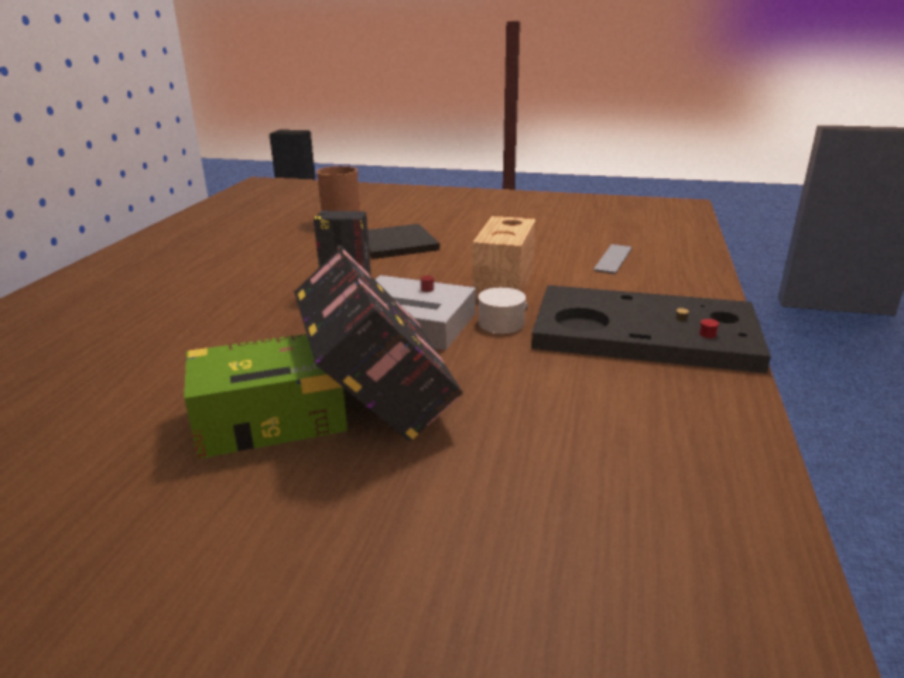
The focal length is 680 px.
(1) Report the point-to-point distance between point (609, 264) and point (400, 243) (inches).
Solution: 9.3 in
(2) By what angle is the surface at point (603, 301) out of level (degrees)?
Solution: 0°
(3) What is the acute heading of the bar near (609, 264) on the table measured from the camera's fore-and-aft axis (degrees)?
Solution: 25°
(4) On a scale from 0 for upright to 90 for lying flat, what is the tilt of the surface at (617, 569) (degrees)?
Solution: 90°
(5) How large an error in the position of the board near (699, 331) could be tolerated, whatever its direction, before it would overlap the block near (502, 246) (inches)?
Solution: 0.9 in
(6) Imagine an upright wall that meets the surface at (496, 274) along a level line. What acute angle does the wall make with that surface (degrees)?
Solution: 0°
